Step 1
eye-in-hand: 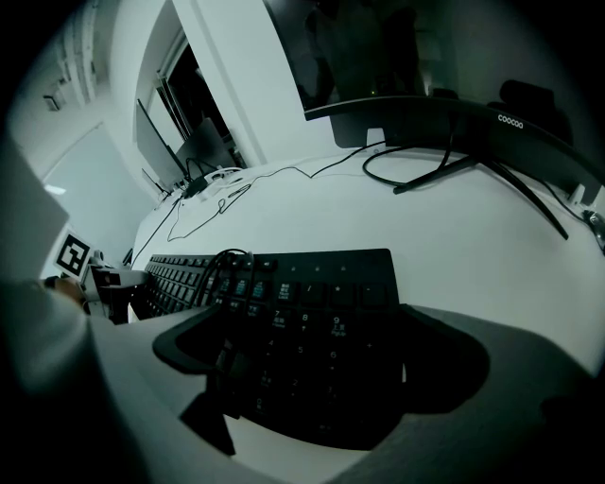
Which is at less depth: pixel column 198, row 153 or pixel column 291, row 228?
pixel column 291, row 228

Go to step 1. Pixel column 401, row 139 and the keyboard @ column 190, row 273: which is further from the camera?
pixel column 401, row 139

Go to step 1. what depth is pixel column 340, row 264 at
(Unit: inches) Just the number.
4.4

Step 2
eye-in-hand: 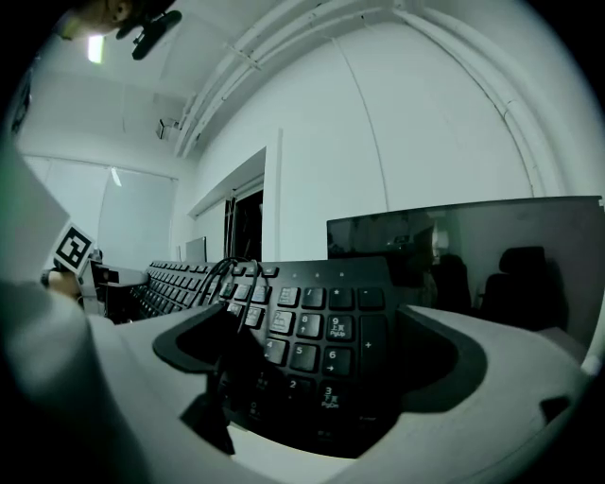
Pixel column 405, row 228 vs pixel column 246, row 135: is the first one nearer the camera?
yes

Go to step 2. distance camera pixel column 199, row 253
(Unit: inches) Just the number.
23.1

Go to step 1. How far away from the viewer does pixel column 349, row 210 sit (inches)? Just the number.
7.0

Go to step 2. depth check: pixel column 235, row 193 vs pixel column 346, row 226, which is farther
pixel column 235, row 193

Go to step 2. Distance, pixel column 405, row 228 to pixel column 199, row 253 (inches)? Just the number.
30.3

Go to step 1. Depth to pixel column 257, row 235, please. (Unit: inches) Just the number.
7.8

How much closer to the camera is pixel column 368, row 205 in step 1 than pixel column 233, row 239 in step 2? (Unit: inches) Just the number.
45.4

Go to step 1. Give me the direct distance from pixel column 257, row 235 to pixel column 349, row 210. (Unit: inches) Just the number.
5.2

